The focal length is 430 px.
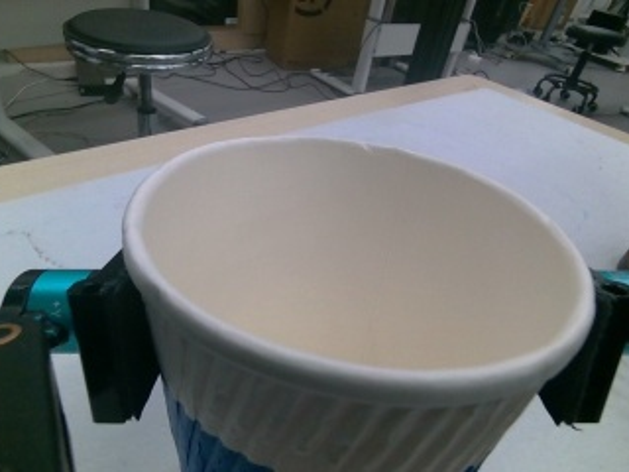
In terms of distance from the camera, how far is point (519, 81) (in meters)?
2.92

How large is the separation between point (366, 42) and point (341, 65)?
0.49 meters

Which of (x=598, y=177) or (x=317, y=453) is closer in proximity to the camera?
(x=317, y=453)

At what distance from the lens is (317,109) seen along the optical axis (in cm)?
42.2

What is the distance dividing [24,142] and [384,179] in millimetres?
1520

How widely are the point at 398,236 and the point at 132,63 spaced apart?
91.4cm

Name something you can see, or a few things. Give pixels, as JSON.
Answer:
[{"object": "single paper cup", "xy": [358, 295]}]

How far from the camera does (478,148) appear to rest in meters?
0.39

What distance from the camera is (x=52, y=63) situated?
1.91 metres

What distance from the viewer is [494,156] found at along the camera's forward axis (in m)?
0.38

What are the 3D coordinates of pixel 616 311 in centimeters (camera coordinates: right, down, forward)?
(5.0, 1.3, 7.3)

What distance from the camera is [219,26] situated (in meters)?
2.48

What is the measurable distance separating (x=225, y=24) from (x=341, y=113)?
242.6 cm

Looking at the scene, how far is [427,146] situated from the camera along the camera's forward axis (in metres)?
0.38

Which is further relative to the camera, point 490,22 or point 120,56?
point 490,22

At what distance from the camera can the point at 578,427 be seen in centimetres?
17.8

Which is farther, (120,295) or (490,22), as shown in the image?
(490,22)

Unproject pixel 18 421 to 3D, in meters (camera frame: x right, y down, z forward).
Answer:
(-0.035, 0.022, 0.048)
